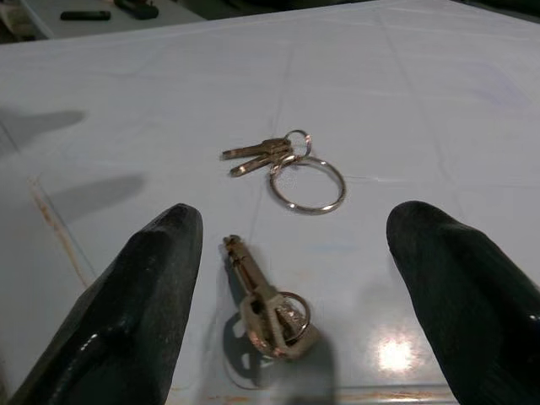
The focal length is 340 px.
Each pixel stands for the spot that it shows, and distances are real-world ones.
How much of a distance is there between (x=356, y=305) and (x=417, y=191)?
0.09 metres

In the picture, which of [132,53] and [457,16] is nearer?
[132,53]

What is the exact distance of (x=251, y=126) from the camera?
214 millimetres

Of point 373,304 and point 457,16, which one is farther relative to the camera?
point 457,16

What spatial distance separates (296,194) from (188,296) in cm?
9.4

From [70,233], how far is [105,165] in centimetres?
4.2

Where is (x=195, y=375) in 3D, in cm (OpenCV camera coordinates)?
(-2.3, 5.5, 10.6)

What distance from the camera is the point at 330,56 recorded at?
325mm

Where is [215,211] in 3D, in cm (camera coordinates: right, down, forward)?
(-2.5, 0.5, 15.7)

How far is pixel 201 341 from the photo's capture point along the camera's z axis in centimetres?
11.3

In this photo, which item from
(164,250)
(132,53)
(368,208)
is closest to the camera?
(164,250)

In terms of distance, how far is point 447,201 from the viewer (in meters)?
0.18

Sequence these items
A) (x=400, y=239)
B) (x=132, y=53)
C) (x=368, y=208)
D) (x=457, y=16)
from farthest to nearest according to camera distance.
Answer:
(x=457, y=16) → (x=132, y=53) → (x=368, y=208) → (x=400, y=239)

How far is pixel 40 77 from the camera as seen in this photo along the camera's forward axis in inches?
9.12

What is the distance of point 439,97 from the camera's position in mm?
285

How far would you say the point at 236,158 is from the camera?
187 millimetres

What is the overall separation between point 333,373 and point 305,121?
6.19 inches

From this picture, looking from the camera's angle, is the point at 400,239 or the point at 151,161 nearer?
the point at 400,239

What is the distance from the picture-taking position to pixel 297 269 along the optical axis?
0.453 ft

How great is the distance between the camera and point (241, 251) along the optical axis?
0.451 ft

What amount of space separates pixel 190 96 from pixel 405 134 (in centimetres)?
14.9

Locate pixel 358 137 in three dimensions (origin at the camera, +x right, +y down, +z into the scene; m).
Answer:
(0.057, -0.040, 0.219)

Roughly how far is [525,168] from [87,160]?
10.22 inches
